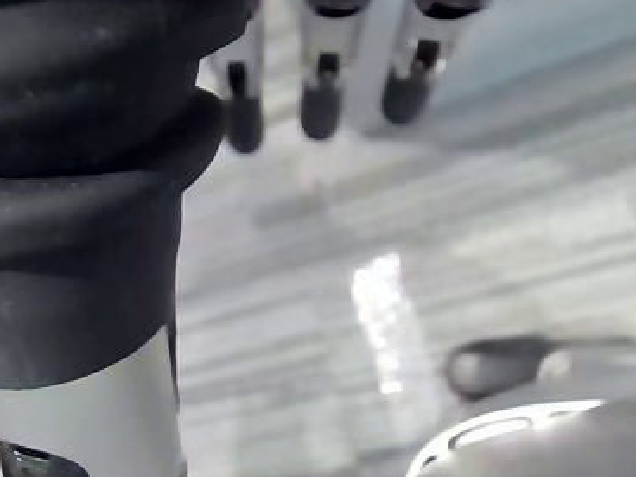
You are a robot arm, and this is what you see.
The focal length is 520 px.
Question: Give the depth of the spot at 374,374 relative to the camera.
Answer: 59.4 centimeters.

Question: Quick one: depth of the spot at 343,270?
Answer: 61.3 centimeters.

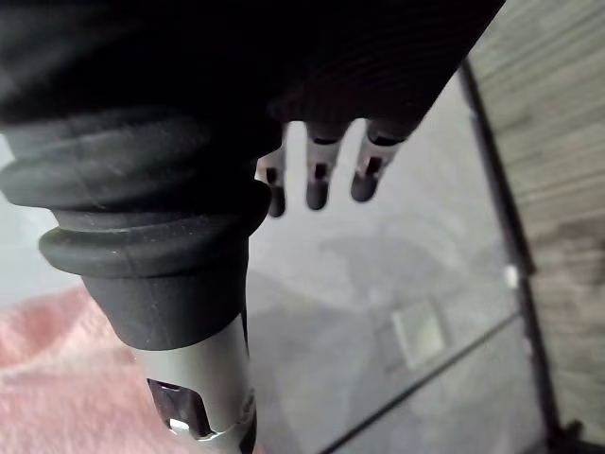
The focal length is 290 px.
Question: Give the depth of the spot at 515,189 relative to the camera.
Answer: 57.6 centimeters.

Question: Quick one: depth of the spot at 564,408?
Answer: 57.5 centimeters.

